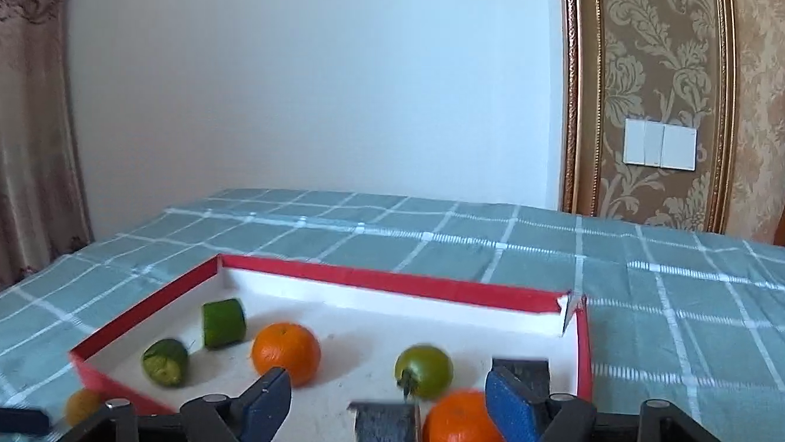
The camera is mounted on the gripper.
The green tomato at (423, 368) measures 33 mm across.
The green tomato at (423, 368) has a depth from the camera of 243 mm.
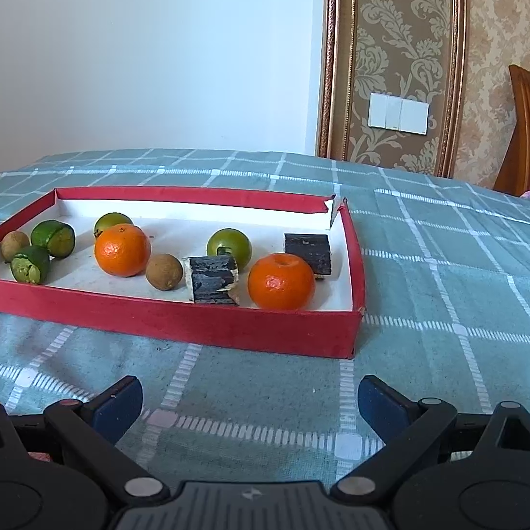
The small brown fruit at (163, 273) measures 26 mm across.
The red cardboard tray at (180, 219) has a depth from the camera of 356 mm.
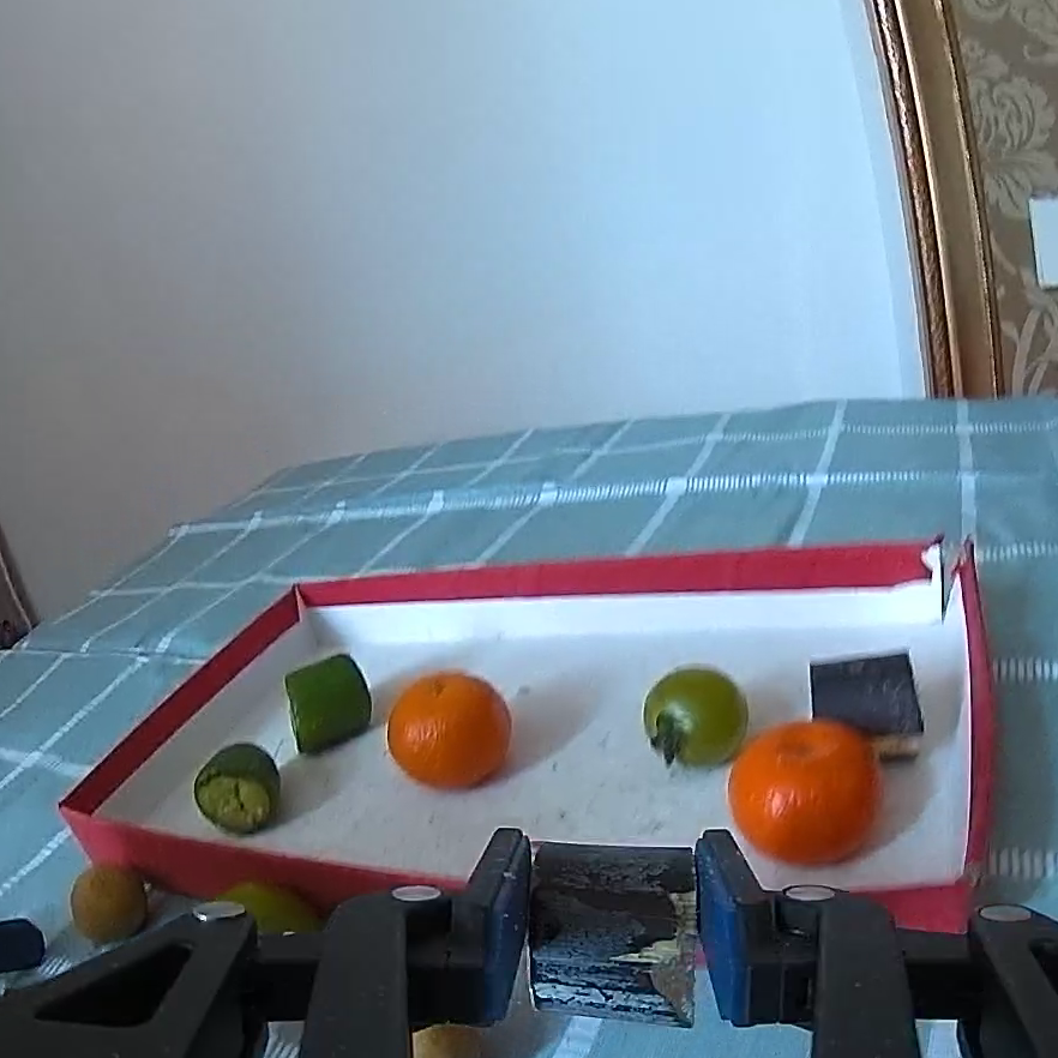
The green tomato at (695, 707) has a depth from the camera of 285 mm.
